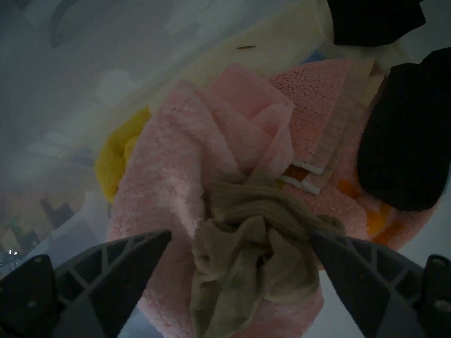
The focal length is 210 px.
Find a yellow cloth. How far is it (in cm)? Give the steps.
Position in the image: (252, 251)
Edges: (194, 239), (310, 295)
Size in the image = sqrt((310 - 194)^2 + (295 - 239)^2) = 129 px
Physical size: about 6.9 cm
Distance from the camera = focal length * physical size / size in the image = 210 * 6.9 / 129 = 11.2 cm
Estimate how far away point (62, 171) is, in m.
0.212
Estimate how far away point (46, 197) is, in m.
0.207
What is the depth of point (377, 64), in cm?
17.1
